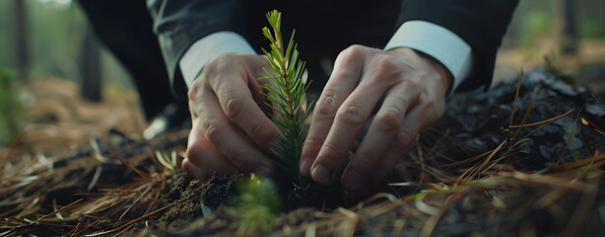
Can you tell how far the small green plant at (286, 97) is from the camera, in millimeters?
300 millimeters
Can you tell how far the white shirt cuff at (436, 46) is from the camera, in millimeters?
370 millimeters
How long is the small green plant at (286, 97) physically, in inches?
5.2 inches
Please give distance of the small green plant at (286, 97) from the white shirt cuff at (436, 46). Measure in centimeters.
16.5 centimeters
